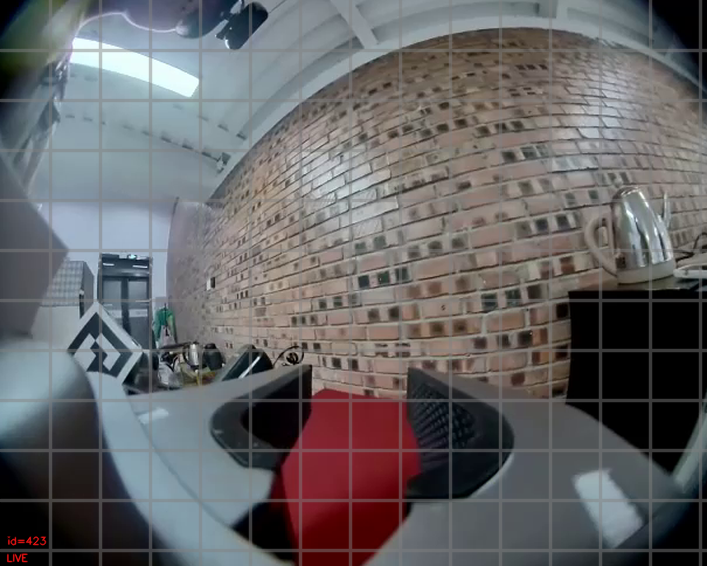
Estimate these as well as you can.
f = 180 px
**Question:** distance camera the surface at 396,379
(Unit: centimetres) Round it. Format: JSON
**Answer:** {"value_cm": 53}

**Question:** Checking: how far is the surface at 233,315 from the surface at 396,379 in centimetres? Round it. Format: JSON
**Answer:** {"value_cm": 117}

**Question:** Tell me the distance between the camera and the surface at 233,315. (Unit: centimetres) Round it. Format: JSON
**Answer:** {"value_cm": 112}

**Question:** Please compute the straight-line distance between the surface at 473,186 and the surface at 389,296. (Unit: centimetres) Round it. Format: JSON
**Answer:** {"value_cm": 43}

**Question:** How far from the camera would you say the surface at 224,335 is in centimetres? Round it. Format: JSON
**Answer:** {"value_cm": 122}

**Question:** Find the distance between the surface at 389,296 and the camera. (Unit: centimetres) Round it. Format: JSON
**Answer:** {"value_cm": 56}

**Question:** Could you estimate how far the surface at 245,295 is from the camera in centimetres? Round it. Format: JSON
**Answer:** {"value_cm": 102}

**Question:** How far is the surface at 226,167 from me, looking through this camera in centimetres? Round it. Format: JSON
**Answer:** {"value_cm": 143}

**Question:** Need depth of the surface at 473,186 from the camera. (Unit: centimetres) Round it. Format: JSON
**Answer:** {"value_cm": 43}

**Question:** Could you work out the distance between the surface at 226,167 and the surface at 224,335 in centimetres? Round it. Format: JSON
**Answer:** {"value_cm": 166}

